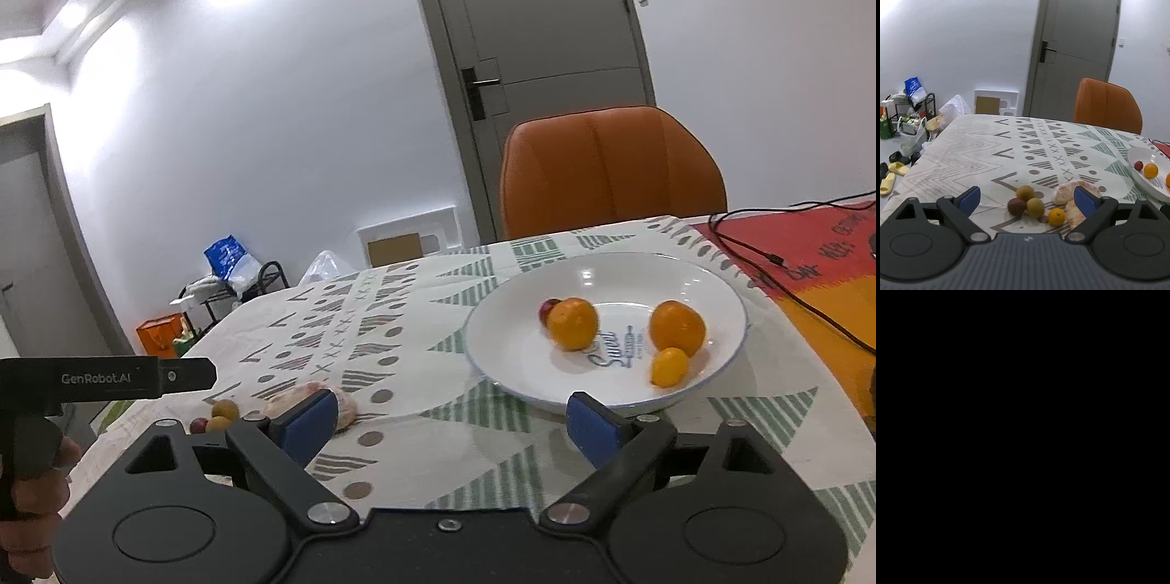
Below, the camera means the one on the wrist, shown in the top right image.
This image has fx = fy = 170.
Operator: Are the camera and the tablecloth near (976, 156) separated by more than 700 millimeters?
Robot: No
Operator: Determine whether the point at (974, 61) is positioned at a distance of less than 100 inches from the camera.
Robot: Yes
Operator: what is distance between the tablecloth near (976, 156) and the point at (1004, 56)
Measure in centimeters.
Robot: 146.5 centimeters
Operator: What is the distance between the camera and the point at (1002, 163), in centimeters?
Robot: 30.7 centimeters
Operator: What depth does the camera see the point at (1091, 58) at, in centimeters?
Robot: 149.5 centimeters
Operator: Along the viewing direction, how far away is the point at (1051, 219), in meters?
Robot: 0.201 meters
